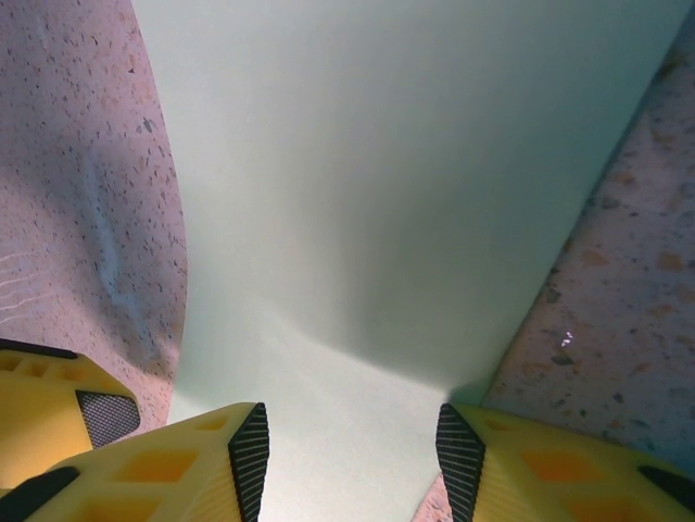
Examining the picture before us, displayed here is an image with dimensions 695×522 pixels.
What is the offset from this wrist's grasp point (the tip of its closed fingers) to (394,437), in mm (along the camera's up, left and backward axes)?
(-8, -10, -12)

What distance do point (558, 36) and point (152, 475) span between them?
0.298 feet

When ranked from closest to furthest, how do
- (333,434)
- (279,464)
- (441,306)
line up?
1. (441,306)
2. (333,434)
3. (279,464)

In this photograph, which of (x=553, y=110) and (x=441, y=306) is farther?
(x=441, y=306)

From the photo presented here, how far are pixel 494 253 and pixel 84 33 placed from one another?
0.15m

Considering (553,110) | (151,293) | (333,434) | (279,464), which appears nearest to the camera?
(553,110)

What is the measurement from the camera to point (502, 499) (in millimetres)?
61

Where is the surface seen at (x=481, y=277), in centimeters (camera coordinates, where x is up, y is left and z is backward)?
(-0.2, -2.4, -7.7)

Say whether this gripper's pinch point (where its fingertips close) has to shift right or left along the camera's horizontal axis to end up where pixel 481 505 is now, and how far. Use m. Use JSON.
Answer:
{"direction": "right", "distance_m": 0.021}

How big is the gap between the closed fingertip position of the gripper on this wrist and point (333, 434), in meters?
0.03

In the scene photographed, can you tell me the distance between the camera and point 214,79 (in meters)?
0.10

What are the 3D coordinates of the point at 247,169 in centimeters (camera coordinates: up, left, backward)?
(2.4, 2.6, -10.8)

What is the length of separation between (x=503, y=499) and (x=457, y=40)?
6.9 cm

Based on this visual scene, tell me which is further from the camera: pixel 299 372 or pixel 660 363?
pixel 299 372

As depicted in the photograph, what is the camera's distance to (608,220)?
6.2 centimetres

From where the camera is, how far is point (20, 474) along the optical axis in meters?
0.17

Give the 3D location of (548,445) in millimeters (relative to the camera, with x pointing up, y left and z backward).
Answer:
(-29, -33, -69)

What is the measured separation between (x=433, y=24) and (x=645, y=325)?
57mm

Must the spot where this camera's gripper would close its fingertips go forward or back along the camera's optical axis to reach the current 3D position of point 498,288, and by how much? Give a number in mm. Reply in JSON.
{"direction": "back", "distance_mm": 18}

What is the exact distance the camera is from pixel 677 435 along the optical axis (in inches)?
2.56

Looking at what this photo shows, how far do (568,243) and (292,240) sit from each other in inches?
2.45

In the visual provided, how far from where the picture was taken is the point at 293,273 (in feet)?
0.36

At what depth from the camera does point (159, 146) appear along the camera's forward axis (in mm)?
130

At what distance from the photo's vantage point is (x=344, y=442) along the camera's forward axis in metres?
0.12

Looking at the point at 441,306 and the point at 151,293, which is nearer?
the point at 441,306

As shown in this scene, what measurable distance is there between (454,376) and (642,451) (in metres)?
0.03

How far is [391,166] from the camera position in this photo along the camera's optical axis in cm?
8.1
